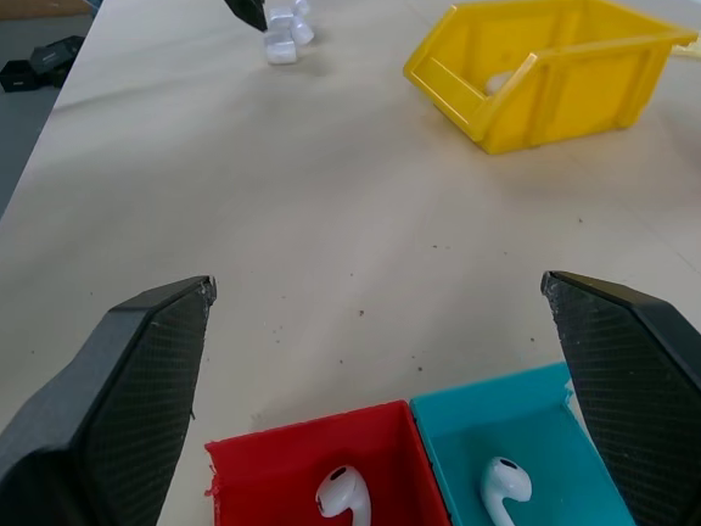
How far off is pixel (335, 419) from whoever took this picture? 17.0 cm.
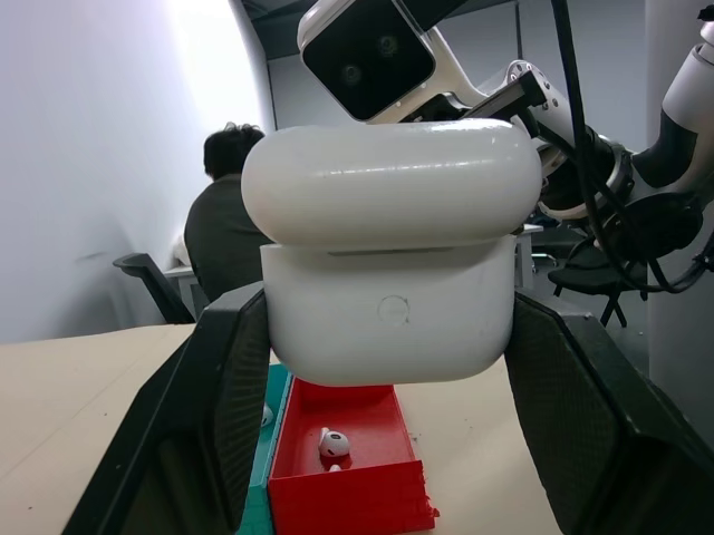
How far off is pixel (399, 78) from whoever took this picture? 17.2 cm.
